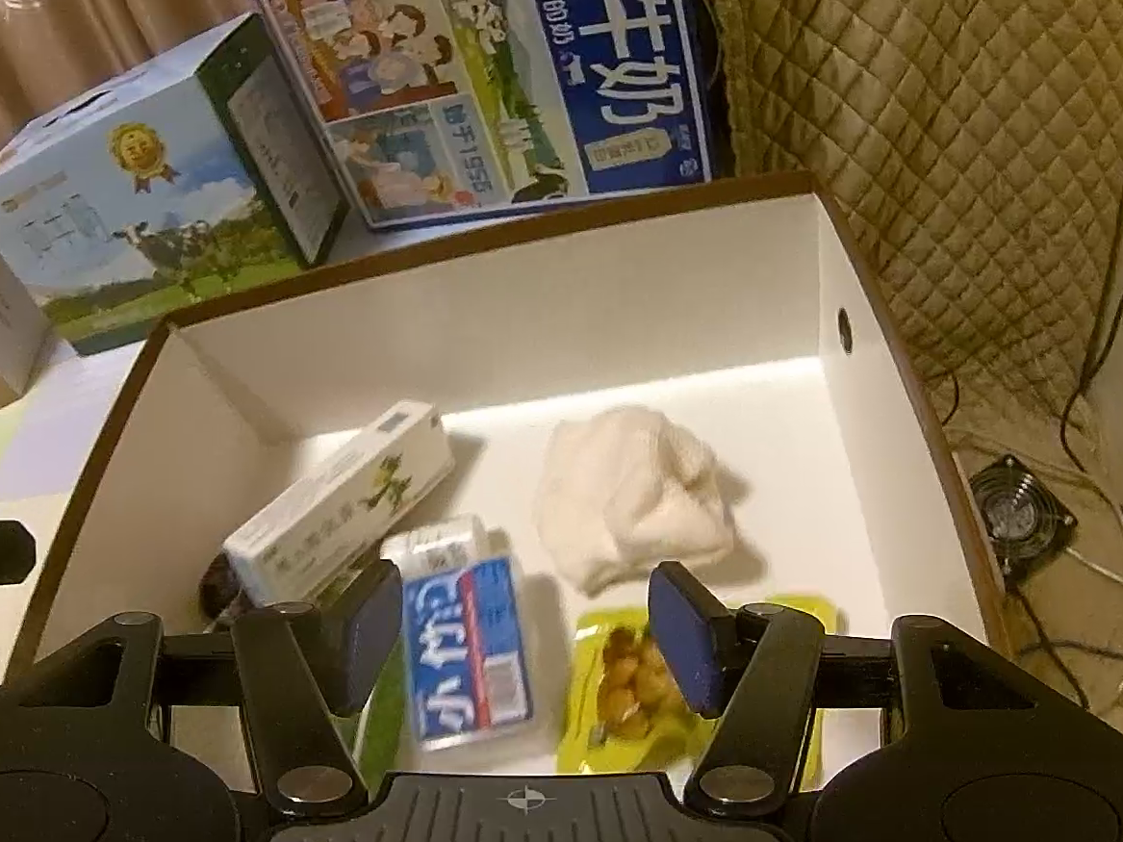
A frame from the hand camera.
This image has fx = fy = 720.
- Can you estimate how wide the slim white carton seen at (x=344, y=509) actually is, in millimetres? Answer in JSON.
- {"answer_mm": 46}
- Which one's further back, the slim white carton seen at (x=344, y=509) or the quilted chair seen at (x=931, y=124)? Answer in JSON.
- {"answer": "quilted chair"}
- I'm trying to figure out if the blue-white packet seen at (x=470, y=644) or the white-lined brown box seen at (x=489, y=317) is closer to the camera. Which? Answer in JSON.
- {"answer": "blue-white packet"}
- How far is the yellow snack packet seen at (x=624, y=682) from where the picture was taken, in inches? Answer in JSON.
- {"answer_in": 10.5}
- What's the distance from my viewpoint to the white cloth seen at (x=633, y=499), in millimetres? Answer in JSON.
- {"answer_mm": 282}
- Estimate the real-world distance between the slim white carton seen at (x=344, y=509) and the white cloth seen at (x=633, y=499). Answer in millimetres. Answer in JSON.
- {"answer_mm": 129}
